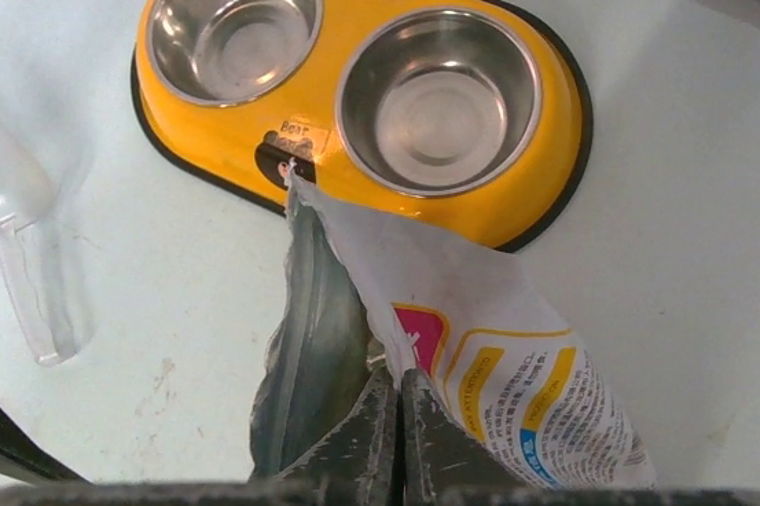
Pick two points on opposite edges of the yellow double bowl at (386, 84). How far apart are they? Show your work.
True span ≈ 34.2 cm
Opposite edges: (135, 57), (590, 136)
Span in pixels = √((590 - 135)² + (136 - 57)²) = 462 px
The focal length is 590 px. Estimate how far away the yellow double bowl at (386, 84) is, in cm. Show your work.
Distance = focal length × true span / span in pixels = 590 × 34.2 / 462 = 43.7 cm
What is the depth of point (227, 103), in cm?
42.5
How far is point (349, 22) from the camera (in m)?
0.42
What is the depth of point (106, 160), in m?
0.48
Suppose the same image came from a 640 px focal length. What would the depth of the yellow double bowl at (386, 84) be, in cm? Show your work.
Distance = focal length × true span / span in pixels = 640 × 34.2 / 462 = 47.4 cm
